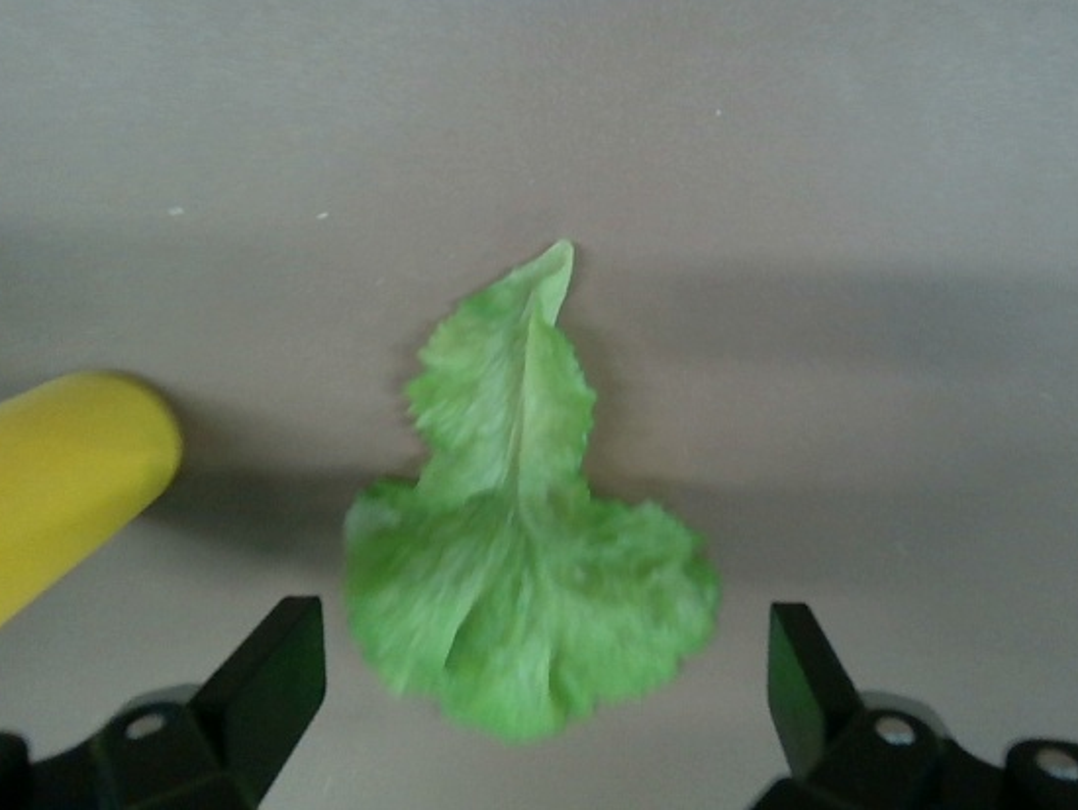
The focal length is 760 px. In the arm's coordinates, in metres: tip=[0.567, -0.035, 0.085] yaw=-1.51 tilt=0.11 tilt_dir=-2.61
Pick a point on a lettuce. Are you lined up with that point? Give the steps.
Lettuce: pixel (522, 599)
Going straight down, the gripper lands at: (553, 483)
Offset right in the image ≈ -0.012 m
Offset up in the image ≈ -0.043 m
Image right, in the arm's axes = (cos(yaw), sin(yaw)) = (cos(-1.51), sin(-1.51)) = (0.061, -0.998)
Image up, in the arm's axes = (-sin(yaw), cos(yaw)) = (0.998, 0.061)
Move = offset right × image right + offset up × image up = -0.012 × (0.061, -0.998) + (-0.043) × (0.998, 0.061) = (-0.044, 0.009) m
New position = tip + move = (0.567, -0.035) + (-0.044, 0.009) = (0.523, -0.026) m
Length of the move = √((-0.044)² + 0.009²) = 0.045 m
Lined up (within 0.02 m)? 0.045 ≥ 0.02, so no
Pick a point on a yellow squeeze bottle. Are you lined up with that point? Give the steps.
Yellow squeeze bottle: pixel (73, 455)
Going straight down, the gripper lands at: (553, 483)
Offset right in the image ≈ -0.123 m
Offset up in the image ≈ 0.026 m
Image right, in the arm's axes = (cos(yaw), sin(yaw)) = (cos(-1.51), sin(-1.51)) = (0.061, -0.998)
Image up, in the arm's axes = (-sin(yaw), cos(yaw)) = (0.998, 0.061)
Move = offset right × image right + offset up × image up = -0.123 × (0.061, -0.998) + 0.026 × (0.998, 0.061) = (0.018, 0.124) m
New position = tip + move = (0.567, -0.035) + (0.018, 0.124) = (0.585, 0.089) m
Length of the move = √(0.018² + 0.124²) = 0.125 m
Lined up (within 0.02 m)? 0.125 ≥ 0.02, so no
